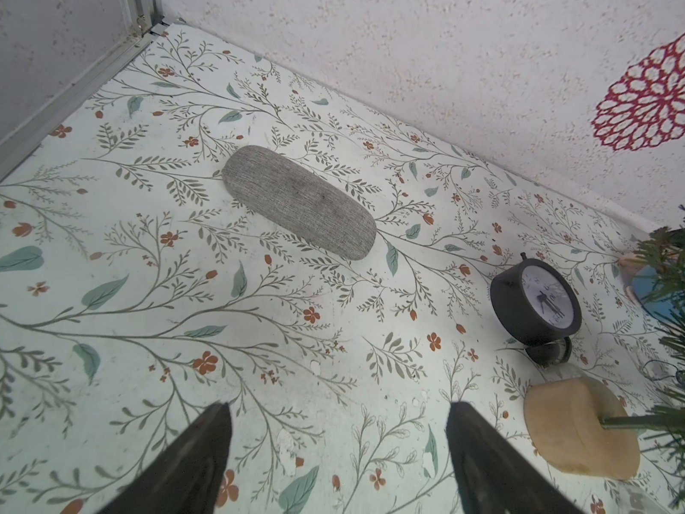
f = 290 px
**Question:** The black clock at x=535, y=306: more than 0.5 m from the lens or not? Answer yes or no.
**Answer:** no

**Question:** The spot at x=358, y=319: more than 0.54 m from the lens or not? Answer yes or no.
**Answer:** no

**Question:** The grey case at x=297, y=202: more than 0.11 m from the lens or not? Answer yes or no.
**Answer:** yes

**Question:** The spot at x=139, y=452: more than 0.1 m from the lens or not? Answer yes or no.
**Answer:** yes

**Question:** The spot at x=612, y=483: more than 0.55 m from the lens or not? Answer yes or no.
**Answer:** no

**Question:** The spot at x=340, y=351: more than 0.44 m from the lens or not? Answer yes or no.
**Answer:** no

